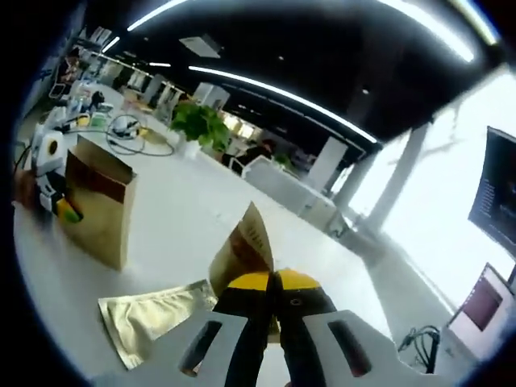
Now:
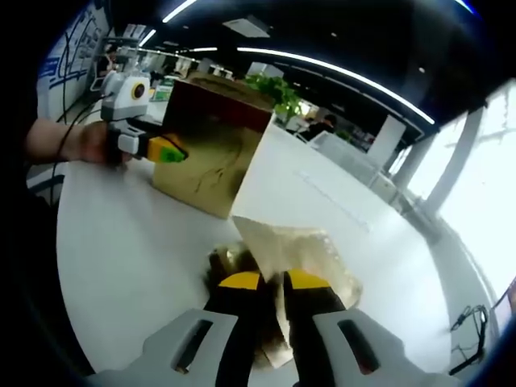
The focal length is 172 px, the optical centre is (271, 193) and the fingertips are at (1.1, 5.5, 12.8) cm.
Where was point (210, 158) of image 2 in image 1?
[97, 221]
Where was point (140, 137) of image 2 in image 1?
[52, 198]
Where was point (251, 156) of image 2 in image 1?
[120, 222]
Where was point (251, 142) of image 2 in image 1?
[118, 211]
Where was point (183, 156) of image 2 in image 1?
[78, 218]
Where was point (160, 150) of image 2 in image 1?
[64, 211]
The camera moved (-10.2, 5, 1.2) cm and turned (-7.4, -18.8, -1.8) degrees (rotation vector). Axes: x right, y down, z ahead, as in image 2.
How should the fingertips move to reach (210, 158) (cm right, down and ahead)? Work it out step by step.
Same point in image 1: (97, 221)
Lens distortion: too large to triangulate
Depth by eye ≈ 18.6 cm
Right of the camera ≈ -7.0 cm
Down from the camera ≈ -4.1 cm
From the fingertips = (right, down, depth) − fingertips = (-7.0, -4.1, 18.6) − (1.1, 5.5, 12.8) = (-8.1, -9.6, 5.8) cm
Between the fingers? no
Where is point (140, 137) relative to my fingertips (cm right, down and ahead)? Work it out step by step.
Same point in image 1: (52, 198)
Lens distortion: too large to triangulate
Depth by eye ≈ 15.4 cm
Right of the camera ≈ -15.9 cm
Down from the camera ≈ -6.8 cm
From the fingertips = (right, down, depth) − fingertips = (-15.9, -6.8, 15.4) − (1.1, 5.5, 12.8) = (-17.0, -12.3, 2.6) cm
Between the fingers? no
